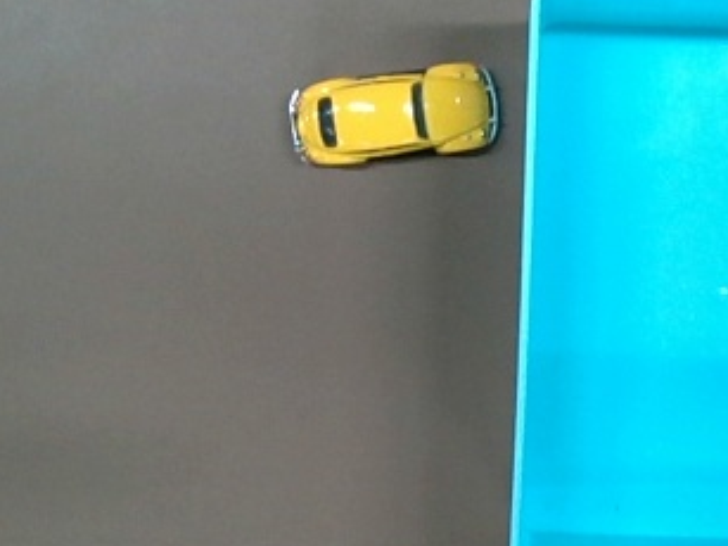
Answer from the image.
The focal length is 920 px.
grip width for the car: 4.2 cm
the car longest visible dimension: 11.3 cm
the car depth from viewpoint: 48.3 cm
